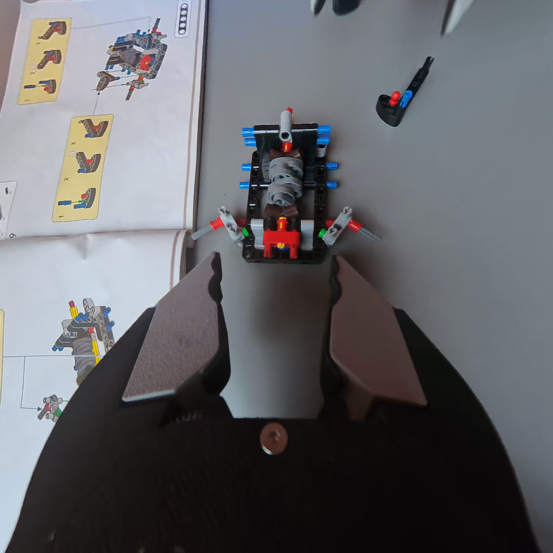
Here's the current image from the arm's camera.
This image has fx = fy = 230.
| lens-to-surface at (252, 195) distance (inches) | 7 |
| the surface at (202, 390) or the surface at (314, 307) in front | surface at (202, 390) |
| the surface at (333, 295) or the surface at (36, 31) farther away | surface at (36, 31) |
